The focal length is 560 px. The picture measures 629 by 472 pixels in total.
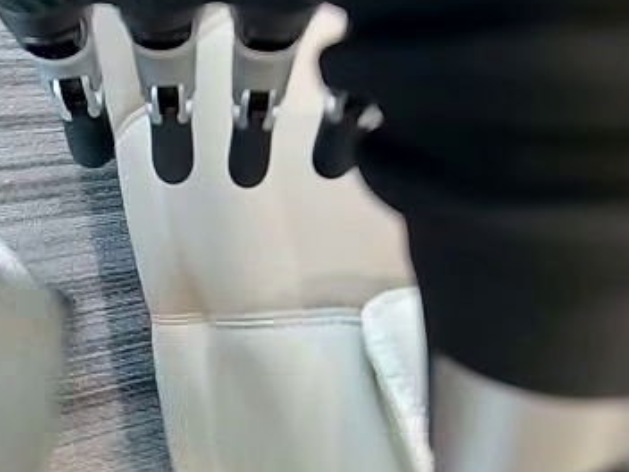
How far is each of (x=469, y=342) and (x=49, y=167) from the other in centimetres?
56.5

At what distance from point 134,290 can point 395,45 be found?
548 millimetres

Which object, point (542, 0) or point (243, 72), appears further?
point (243, 72)

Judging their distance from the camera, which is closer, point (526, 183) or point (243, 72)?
point (526, 183)

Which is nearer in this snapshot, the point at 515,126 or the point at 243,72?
the point at 515,126

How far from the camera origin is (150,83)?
0.559 ft

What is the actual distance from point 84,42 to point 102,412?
0.49 meters

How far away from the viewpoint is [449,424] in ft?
0.23

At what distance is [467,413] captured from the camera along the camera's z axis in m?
0.07

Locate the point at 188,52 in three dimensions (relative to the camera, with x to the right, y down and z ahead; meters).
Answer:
(-0.035, -0.051, 0.156)

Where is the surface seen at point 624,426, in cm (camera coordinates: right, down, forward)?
(3.4, 2.1, 6.5)

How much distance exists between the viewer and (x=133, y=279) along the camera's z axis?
56.4cm

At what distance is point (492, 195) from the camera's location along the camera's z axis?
56 millimetres

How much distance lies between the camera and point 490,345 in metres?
0.06

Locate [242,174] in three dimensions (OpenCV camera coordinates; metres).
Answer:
(-0.027, -0.023, 0.204)

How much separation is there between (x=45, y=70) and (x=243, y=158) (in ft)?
0.23

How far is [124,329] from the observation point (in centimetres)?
55.5

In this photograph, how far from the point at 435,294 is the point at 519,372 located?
0.01m

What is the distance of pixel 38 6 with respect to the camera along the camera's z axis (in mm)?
94

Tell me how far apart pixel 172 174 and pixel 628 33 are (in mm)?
195

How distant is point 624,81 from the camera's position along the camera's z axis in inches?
1.95
